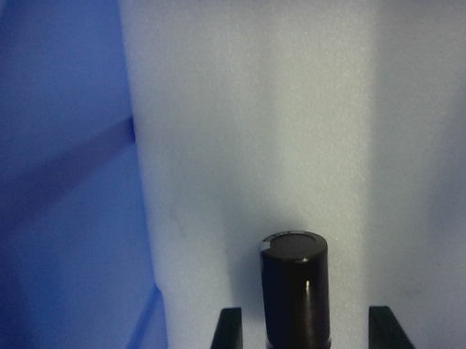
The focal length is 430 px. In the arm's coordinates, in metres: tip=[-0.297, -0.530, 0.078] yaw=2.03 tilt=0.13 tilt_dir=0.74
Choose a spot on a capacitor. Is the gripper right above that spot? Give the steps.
Capacitor: pixel (294, 256)
Where the gripper would land: (298, 294)
Offset right in the image ~ -0.001 m
Offset up in the image ~ 0.016 m
Image right, in the arm's axes = (cos(yaw), sin(yaw)) = (cos(2.03), sin(2.03)) = (-0.443, 0.896)
Image up, in the arm's axes = (-sin(yaw), cos(yaw)) = (-0.896, -0.443)
Move = offset right * image right + offset up * image up = -0.001 * (-0.443, 0.896) + 0.016 * (-0.896, -0.443) = (-0.014, -0.008) m
Target = tip + move = (-0.297, -0.530) + (-0.014, -0.008) = (-0.311, -0.538) m
Distance to move = sqrt((-0.014)**2 + (-0.008)**2) = 0.016 m
Lined up (within 0.02 m)? 0.016 < 0.02, so yes
